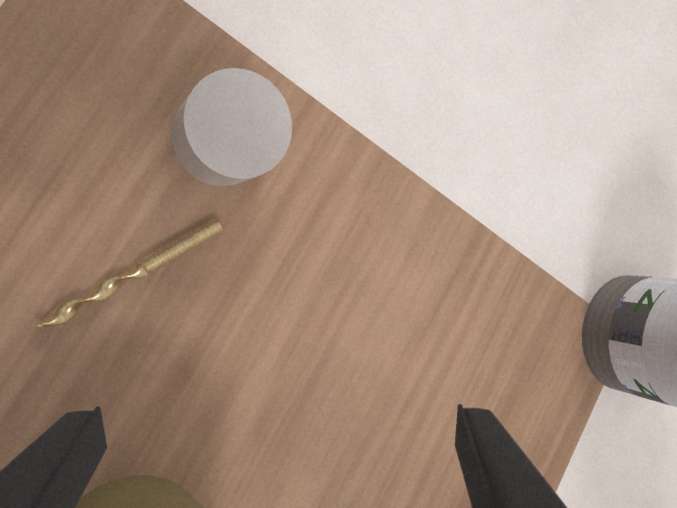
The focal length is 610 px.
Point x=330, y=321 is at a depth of 22.0 centimeters.
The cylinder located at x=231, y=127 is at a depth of 17.8 centimeters.
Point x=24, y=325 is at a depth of 18.2 centimeters.
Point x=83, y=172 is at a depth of 18.7 centimeters.
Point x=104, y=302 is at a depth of 19.0 centimeters.
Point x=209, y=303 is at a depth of 20.3 centimeters.
